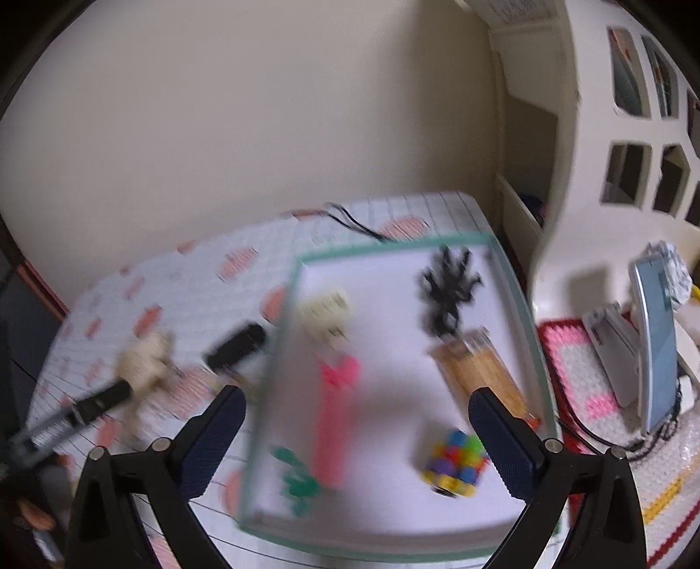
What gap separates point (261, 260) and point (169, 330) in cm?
18.2

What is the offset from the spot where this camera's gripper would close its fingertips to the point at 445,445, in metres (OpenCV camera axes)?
(0.057, 0.051, 0.022)

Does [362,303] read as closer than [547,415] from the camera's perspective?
No

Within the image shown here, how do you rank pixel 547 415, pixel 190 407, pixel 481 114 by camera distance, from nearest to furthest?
pixel 547 415, pixel 190 407, pixel 481 114

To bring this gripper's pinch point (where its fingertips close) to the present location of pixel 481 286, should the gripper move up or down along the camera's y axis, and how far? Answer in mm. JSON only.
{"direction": "up", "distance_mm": 60}

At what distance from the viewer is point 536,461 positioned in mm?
55

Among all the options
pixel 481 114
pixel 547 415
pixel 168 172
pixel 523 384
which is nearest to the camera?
pixel 547 415

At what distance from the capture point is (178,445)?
0.198 ft

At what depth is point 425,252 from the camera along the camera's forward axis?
294 mm

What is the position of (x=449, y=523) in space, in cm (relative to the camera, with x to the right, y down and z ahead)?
(6.8, 15.3, 13.8)

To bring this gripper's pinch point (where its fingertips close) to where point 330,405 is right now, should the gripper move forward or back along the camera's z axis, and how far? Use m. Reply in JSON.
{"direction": "forward", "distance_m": 0.068}

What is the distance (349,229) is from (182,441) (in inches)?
14.05

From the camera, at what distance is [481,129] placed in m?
0.35

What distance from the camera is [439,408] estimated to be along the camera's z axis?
0.20m

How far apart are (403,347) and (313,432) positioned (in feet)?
0.36

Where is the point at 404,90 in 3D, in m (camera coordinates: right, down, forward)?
(0.079, -0.353, 0.324)

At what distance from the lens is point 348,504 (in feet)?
0.54

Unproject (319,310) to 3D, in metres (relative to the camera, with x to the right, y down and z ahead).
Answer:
(-0.034, 0.001, 0.253)

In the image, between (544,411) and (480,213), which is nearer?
(544,411)

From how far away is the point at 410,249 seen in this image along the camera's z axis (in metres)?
0.29

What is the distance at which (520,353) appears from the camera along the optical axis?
0.660 feet

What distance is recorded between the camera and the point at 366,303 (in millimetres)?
280

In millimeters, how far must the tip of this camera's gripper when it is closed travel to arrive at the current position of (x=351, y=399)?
98

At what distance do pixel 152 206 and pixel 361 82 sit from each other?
559 mm

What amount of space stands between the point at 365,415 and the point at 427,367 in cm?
6.7

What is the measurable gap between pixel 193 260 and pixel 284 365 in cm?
34.1

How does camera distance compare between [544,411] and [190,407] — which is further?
[190,407]
